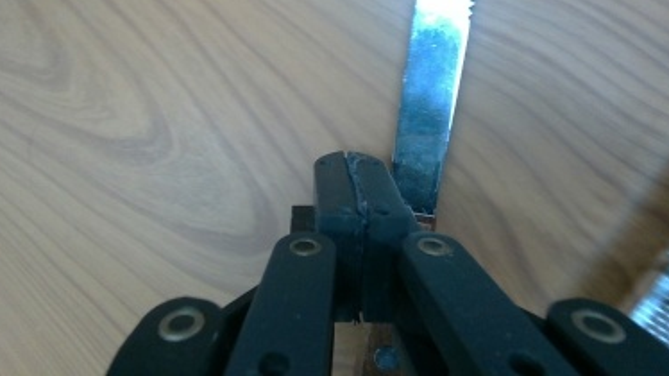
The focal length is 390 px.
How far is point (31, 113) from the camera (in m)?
0.138
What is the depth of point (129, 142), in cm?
12.9
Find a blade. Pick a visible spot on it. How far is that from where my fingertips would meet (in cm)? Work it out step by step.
Where the fingertips would meet: at (343, 183), depth ≈ 11.2 cm
Blade: at (433, 61), depth ≈ 10.6 cm
Forward = object depth − fingertip depth = 10.6 − 11.2 = -0.6 cm
Right of the fingertips ≈ 2.4 cm
Down from the fingertips ≈ -3.4 cm
Distance = √(forward² + right² + down²) = √((-0.6)² + 2.4² + (-3.4)²) = 4.2 cm
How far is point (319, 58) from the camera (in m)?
0.115
